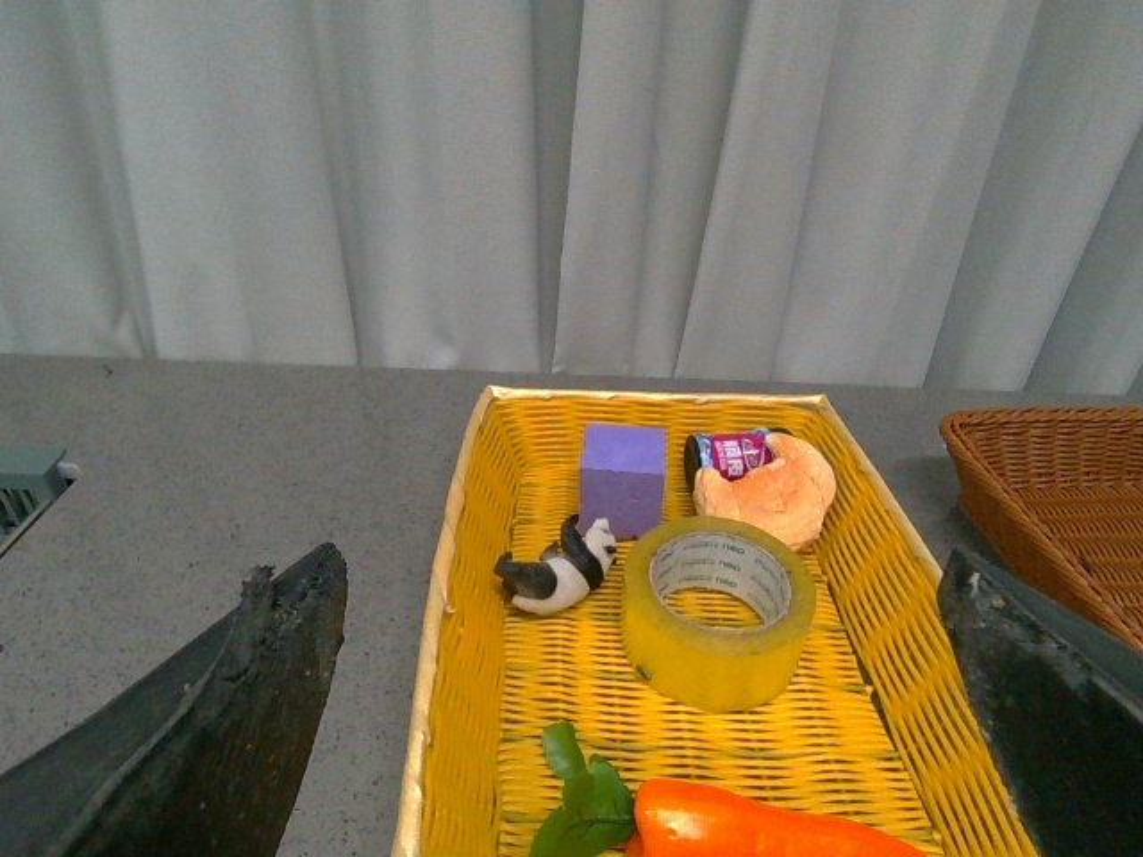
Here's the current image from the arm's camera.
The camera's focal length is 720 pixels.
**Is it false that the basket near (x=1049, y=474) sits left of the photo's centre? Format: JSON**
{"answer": "yes"}

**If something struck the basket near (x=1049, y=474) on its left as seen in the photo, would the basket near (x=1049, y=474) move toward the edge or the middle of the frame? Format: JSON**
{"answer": "the edge"}

